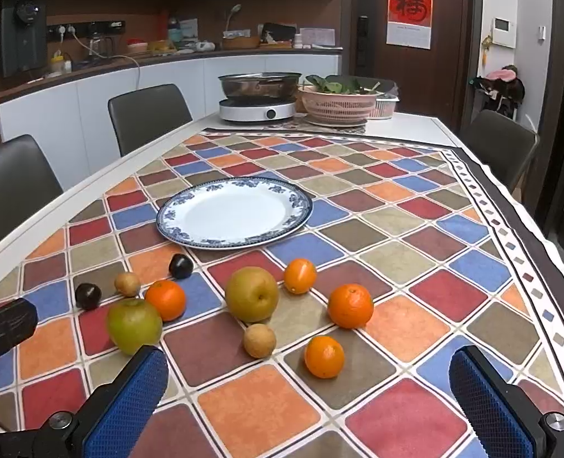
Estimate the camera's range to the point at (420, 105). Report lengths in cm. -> 231.8cm.
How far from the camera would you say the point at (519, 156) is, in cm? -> 64.9cm.
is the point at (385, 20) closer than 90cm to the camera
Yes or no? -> No.
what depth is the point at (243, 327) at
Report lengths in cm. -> 29.3cm.
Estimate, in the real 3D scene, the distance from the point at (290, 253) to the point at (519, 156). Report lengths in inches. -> 25.0in.
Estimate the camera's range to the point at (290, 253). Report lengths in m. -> 0.395m.
